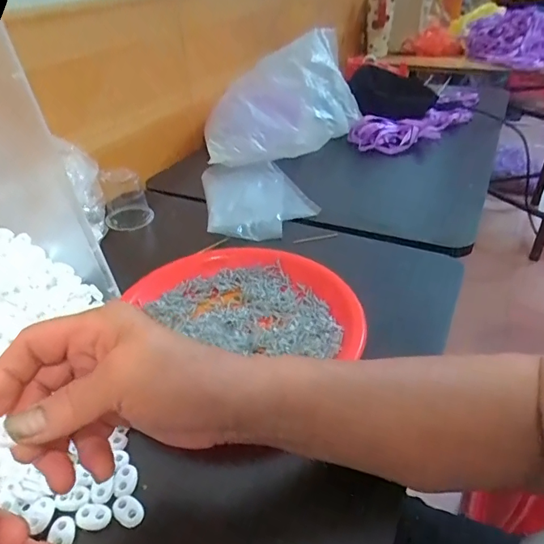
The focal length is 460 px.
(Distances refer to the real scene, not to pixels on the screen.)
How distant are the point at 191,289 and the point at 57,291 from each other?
128mm

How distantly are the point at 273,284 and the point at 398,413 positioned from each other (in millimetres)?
230

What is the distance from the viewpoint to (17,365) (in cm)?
24.1

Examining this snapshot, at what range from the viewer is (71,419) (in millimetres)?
228

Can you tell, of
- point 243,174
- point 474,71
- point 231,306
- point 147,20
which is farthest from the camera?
point 474,71

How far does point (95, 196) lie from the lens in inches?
20.88

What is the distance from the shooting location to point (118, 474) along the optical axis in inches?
12.39

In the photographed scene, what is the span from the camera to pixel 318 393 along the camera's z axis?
27.1 cm

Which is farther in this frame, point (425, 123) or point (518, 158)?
point (518, 158)

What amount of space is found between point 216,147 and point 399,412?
1.730ft

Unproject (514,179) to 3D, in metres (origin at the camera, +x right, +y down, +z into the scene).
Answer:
(1.198, -0.455, 2.258)

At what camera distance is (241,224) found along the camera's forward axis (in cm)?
58.3

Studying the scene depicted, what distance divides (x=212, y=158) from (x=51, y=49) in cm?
51.3

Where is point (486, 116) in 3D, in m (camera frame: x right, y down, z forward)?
(0.432, -0.314, 0.920)

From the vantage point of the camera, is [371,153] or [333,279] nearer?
[333,279]

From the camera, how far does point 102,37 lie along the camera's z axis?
87.4 centimetres

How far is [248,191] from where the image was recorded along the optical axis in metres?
0.656

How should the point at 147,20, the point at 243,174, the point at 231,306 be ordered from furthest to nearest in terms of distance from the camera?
the point at 147,20
the point at 243,174
the point at 231,306

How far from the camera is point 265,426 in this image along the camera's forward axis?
257mm

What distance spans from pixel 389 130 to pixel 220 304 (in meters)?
0.529

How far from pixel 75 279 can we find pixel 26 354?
0.725 feet

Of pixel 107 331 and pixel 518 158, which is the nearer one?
pixel 107 331

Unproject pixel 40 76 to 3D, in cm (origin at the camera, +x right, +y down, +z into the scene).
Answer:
(-49.8, -42.2, 98.3)
